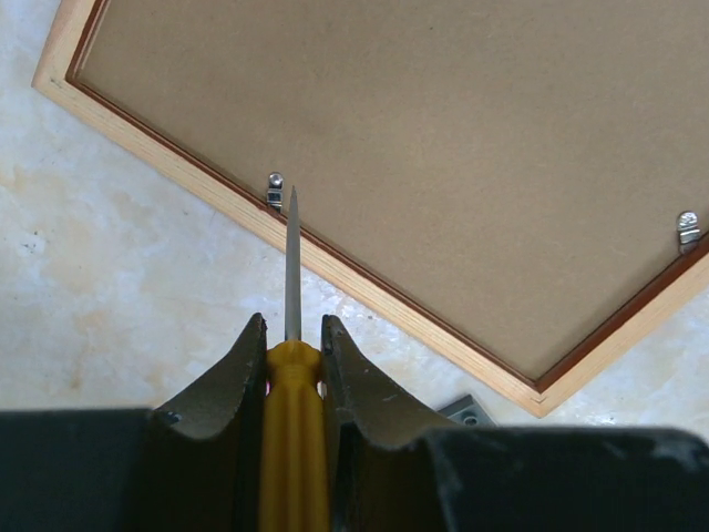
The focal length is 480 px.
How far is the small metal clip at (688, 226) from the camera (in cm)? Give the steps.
Real size ≈ 2.0 cm
Edge pixels: (687, 212), (691, 251)
Size in pixels = √((691 − 687)² + (251 − 212)²) = 39 px
Distance from the camera = focal length × real size ÷ size in pixels = 480 × 2.0 ÷ 39 = 24.6 cm
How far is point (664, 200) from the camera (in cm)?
23.2
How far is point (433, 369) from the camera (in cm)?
29.8
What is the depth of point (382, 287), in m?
0.27
